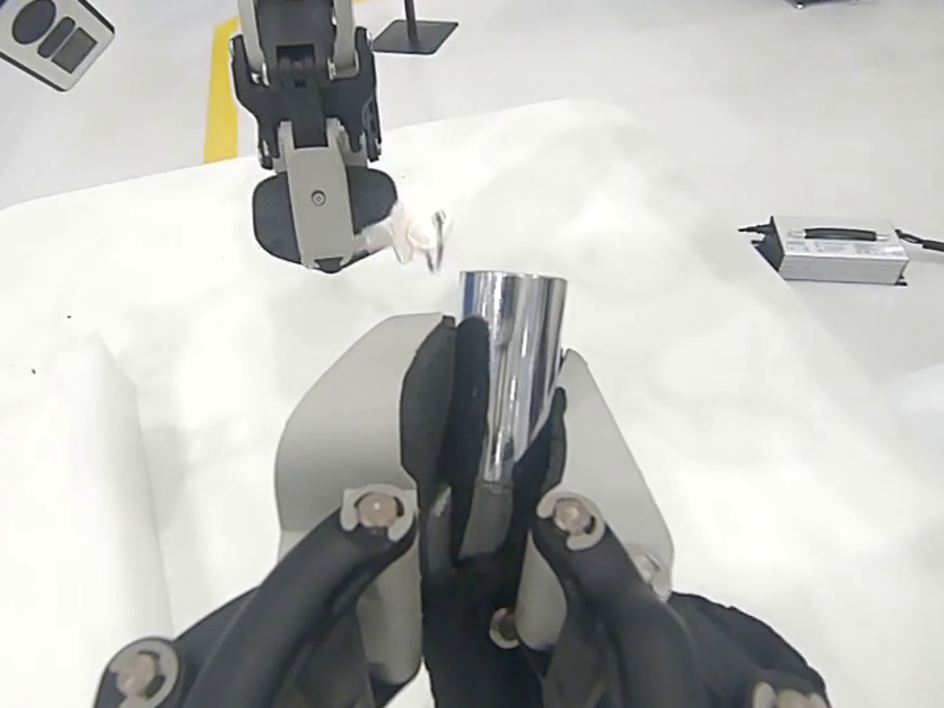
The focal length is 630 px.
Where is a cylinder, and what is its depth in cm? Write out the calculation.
Pixel: (514, 309)
Edge pixels: (505, 533), (515, 274)
Size in the image = sqrt((515 - 505)**2 + (533 - 274)**2) = 259 px
Actual size ~ 4.4 cm
Depth = focal length * actual size / size in the image = 630 * 4.4 / 259 = 10.7 cm
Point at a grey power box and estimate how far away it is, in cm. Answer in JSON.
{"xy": [801, 246], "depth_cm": 129.3}
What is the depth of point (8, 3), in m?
0.189
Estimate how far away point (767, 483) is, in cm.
32.0
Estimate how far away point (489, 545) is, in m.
0.106
